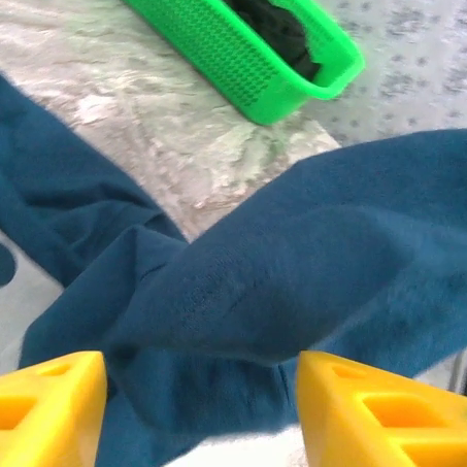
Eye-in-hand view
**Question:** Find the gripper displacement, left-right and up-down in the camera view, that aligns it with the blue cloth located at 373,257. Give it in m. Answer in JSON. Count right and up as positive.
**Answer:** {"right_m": 0.039, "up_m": 0.025}

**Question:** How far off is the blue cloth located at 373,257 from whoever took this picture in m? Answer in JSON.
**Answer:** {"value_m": 0.091}

